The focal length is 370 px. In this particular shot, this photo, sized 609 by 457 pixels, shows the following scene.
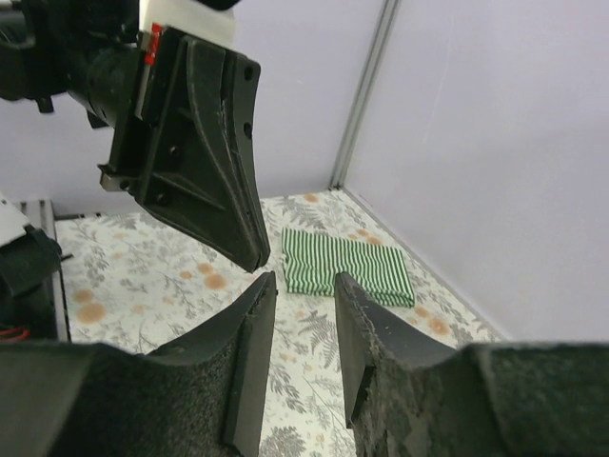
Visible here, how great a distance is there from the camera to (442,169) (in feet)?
2.716

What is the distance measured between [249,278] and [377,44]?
641 mm

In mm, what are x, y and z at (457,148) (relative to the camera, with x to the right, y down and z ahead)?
(317, -180, 788)

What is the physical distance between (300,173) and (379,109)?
0.272m

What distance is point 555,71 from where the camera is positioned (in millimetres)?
613

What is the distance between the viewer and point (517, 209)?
700mm

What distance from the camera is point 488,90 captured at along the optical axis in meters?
0.711

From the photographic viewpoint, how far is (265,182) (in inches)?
39.58

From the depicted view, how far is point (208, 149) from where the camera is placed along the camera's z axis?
195mm

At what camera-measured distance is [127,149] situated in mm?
212

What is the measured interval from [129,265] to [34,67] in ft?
1.534

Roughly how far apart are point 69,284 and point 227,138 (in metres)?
0.540

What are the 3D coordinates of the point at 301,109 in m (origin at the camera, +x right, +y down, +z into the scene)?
(-0.017, -0.305, 0.926)

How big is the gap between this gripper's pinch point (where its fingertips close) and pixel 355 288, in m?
0.031

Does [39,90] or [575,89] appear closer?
[39,90]

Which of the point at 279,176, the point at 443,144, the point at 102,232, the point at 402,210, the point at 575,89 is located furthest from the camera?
the point at 279,176

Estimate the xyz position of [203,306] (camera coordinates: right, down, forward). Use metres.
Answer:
(-0.177, 0.124, 0.631)

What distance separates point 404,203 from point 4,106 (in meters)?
0.828

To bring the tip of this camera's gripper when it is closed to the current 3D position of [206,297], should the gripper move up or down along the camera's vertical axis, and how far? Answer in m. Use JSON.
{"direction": "down", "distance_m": 0.094}

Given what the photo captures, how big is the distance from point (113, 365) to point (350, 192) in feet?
3.521

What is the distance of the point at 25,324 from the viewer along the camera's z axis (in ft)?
1.680

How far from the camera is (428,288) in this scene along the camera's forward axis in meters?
0.811

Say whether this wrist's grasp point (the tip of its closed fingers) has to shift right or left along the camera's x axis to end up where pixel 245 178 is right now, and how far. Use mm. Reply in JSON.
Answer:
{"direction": "left", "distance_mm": 34}

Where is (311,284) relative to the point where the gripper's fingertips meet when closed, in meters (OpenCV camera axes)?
(0.008, 0.079, 0.562)

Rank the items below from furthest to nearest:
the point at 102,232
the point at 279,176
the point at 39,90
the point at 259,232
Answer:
1. the point at 279,176
2. the point at 102,232
3. the point at 39,90
4. the point at 259,232

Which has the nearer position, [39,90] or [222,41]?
[222,41]

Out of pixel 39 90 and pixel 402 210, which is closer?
pixel 39 90
